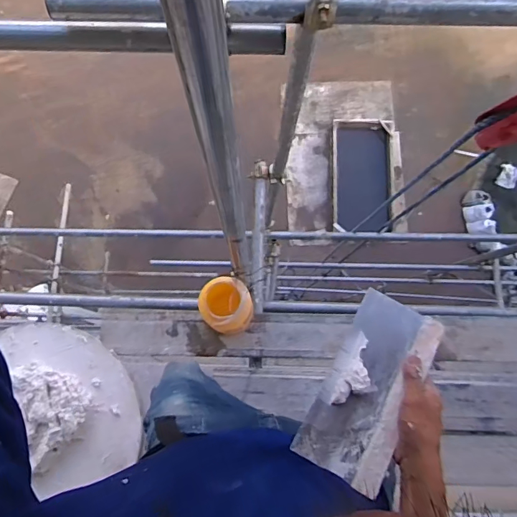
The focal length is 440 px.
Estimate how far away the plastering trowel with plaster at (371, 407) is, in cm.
59.7
